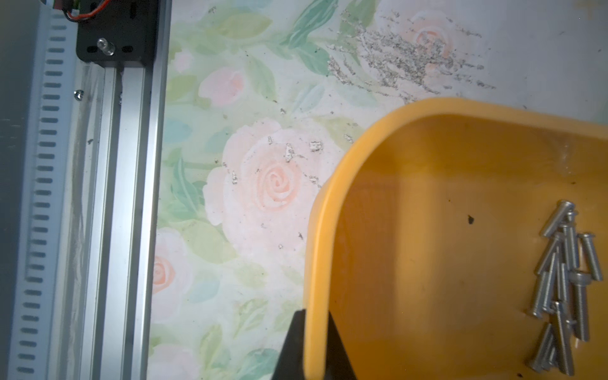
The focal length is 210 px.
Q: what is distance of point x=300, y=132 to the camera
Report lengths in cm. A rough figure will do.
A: 20 centimetres from the camera.
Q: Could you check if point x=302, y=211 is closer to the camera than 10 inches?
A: Yes.
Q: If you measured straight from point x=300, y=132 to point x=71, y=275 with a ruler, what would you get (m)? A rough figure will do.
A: Estimated: 0.26 metres.
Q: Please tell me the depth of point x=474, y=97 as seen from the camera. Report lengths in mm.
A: Looks like 188 millimetres.
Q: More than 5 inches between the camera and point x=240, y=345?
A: Yes.
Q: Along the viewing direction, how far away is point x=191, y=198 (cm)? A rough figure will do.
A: It's about 20 centimetres away.
